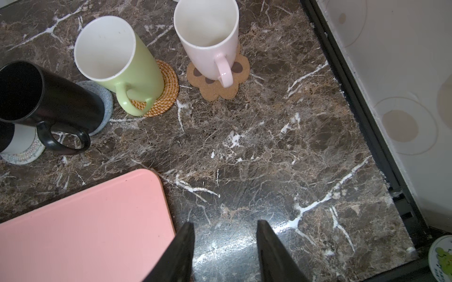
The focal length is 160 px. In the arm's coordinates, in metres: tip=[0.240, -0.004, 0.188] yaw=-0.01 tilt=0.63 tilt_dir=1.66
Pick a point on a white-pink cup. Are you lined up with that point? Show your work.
White-pink cup: at (208, 36)
Where the gripper would land, going straight down: (233, 189)
Gap right in the image ≈ -0.039 m
Gap up in the image ≈ 0.230 m
Image right, in the arm's axes = (cos(yaw), sin(yaw)) = (cos(-0.01), sin(-0.01)) = (1.000, -0.010)
Image up, in the arm's axes = (-sin(yaw), cos(yaw)) = (0.010, 1.000)
Move = gap right × image right + gap up × image up = -0.039 × (1.000, -0.010) + 0.230 × (0.010, 1.000) = (-0.037, 0.230) m
Goal = tip + move = (0.240, -0.004) + (-0.037, 0.230) = (0.203, 0.226) m
Length of the move = √((-0.037)² + 0.230²) = 0.233 m
Lined up (within 0.02 m)? 0.233 ≥ 0.02, so no
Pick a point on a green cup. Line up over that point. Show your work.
Green cup: at (117, 55)
Where the gripper would land, going straight down: (233, 189)
Gap right in the image ≈ -0.180 m
Gap up in the image ≈ 0.193 m
Image right, in the arm's axes = (cos(yaw), sin(yaw)) = (cos(-0.01), sin(-0.01)) = (1.000, -0.010)
Image up, in the arm's axes = (-sin(yaw), cos(yaw)) = (0.010, 1.000)
Move = gap right × image right + gap up × image up = -0.180 × (1.000, -0.010) + 0.193 × (0.010, 1.000) = (-0.178, 0.195) m
Goal = tip + move = (0.240, -0.004) + (-0.178, 0.195) = (0.062, 0.191) m
Length of the move = √((-0.178)² + 0.195²) = 0.264 m
Already lined up (within 0.02 m)? 0.264 ≥ 0.02, so no
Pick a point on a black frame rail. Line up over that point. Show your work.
Black frame rail: at (367, 121)
Where the gripper would land, going straight down: (233, 189)
Gap right in the image ≈ 0.246 m
Gap up in the image ≈ 0.114 m
Image right, in the arm's axes = (cos(yaw), sin(yaw)) = (cos(-0.01), sin(-0.01)) = (1.000, -0.010)
Image up, in the arm's axes = (-sin(yaw), cos(yaw)) = (0.010, 1.000)
Move = gap right × image right + gap up × image up = 0.246 × (1.000, -0.010) + 0.114 × (0.010, 1.000) = (0.247, 0.112) m
Goal = tip + move = (0.240, -0.004) + (0.247, 0.112) = (0.487, 0.108) m
Length of the move = √(0.247² + 0.112²) = 0.271 m
Already lined up (within 0.02 m)? 0.271 ≥ 0.02, so no
